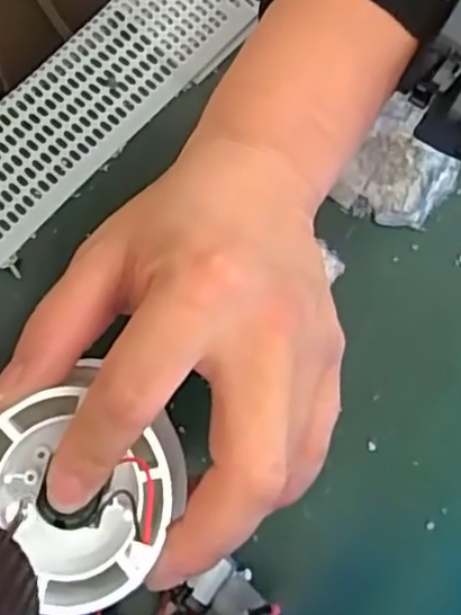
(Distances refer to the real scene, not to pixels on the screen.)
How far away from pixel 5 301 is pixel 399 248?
0.530 feet

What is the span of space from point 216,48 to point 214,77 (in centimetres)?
1.3

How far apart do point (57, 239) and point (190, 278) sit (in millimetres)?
113

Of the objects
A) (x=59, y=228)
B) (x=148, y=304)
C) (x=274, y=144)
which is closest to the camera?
(x=148, y=304)

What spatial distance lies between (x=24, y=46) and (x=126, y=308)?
200mm

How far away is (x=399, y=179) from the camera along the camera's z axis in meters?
0.29

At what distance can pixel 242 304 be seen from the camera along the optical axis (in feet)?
0.59

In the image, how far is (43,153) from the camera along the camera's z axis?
0.27 meters

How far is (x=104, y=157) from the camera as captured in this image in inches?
10.75

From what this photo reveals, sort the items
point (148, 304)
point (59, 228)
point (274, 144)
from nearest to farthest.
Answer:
point (148, 304), point (274, 144), point (59, 228)

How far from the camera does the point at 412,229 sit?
29.1 centimetres

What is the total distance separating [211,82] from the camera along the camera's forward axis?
0.28 metres

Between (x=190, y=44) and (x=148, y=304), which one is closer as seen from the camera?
(x=148, y=304)

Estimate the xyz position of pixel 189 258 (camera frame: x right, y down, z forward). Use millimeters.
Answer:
(-11, -14, 179)

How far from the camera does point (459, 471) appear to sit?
28.8cm

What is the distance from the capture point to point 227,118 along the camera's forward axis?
0.747ft

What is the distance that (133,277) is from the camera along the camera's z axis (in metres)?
0.20

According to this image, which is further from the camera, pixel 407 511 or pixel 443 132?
pixel 407 511

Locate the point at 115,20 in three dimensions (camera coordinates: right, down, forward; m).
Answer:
(-0.050, -0.124, 0.274)

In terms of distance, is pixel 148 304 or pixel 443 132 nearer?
pixel 148 304

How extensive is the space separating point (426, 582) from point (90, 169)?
199 mm

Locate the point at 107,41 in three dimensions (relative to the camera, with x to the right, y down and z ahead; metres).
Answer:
(-0.053, -0.115, 0.274)

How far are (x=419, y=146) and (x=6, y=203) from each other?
173 millimetres
